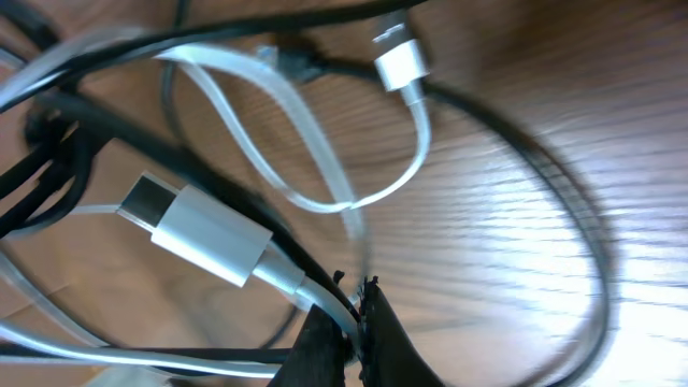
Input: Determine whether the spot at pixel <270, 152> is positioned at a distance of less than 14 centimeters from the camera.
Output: no
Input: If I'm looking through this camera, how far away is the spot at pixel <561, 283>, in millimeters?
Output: The distance from the camera to the spot at pixel <561, 283> is 133 millimeters.
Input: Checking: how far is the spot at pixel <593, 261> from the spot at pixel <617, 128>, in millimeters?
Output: The 3D distance between the spot at pixel <593, 261> and the spot at pixel <617, 128> comes to 49 millimeters.
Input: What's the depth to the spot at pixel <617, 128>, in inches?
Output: Relative to the camera, the spot at pixel <617, 128> sits at a depth of 4.1 inches.
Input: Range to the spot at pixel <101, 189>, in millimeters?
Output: From the viewpoint of this photo, the spot at pixel <101, 189> is 407 millimeters away.
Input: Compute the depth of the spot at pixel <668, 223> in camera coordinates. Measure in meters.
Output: The spot at pixel <668, 223> appears at a camera distance of 0.106 meters.
